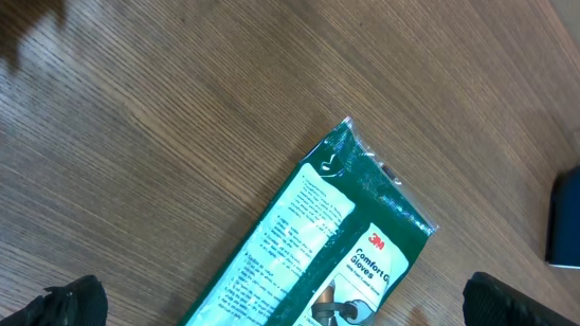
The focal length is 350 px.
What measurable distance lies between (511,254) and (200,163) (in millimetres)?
341

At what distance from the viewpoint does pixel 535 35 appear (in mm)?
379

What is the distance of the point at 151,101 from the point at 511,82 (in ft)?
1.164

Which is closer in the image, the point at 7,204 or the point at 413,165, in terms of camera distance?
the point at 7,204

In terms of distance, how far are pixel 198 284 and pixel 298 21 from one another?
0.660 ft

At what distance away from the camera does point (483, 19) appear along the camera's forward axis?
1.130 feet

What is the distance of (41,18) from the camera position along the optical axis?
0.191 meters

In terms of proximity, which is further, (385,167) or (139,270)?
(385,167)

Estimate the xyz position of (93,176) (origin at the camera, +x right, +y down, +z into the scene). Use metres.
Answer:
(-0.117, 0.008, 0.201)

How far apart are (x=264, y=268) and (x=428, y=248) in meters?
0.166

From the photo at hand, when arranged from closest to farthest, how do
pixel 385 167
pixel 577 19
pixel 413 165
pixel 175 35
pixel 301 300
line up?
pixel 175 35
pixel 301 300
pixel 385 167
pixel 413 165
pixel 577 19

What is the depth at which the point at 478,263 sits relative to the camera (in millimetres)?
343

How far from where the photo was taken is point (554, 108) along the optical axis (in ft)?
1.293

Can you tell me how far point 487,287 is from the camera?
0.084 m

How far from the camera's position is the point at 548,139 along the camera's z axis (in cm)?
39.1

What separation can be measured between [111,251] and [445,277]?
0.942 feet

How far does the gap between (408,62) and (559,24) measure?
0.236 m

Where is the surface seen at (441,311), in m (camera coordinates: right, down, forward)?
(0.144, 0.141, 0.321)

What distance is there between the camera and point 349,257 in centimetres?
26.0

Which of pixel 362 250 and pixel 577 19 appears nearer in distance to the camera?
pixel 362 250

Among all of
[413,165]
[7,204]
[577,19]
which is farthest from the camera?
[577,19]

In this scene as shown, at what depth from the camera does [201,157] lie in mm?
228

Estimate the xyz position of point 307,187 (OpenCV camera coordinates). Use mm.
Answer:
(12, 18, 248)
